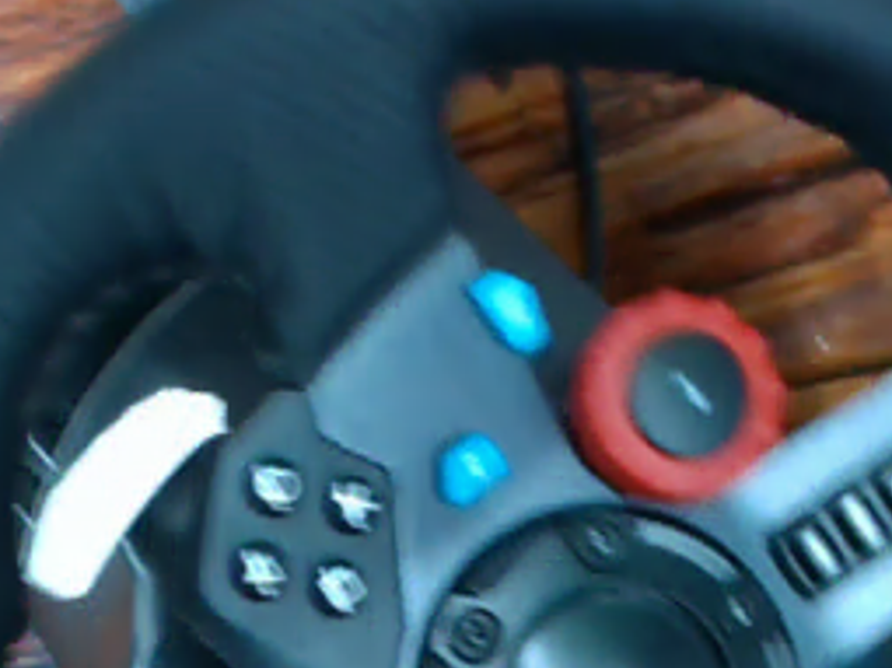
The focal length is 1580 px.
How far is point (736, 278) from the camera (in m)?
0.40
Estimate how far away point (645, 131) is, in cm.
38.7
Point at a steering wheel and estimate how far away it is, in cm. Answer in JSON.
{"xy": [232, 148], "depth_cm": 25.3}
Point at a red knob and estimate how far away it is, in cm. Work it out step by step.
Pixel: (673, 386)
Opposite edges: (596, 473), (744, 325)
Span in the image = √((744 - 596)² + (473 - 325)²) = 209 px
True span ≈ 3.2 cm
Depth = focal length · true span / span in the image = 1580 · 3.2 / 209 = 24.2 cm
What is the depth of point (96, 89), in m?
0.25
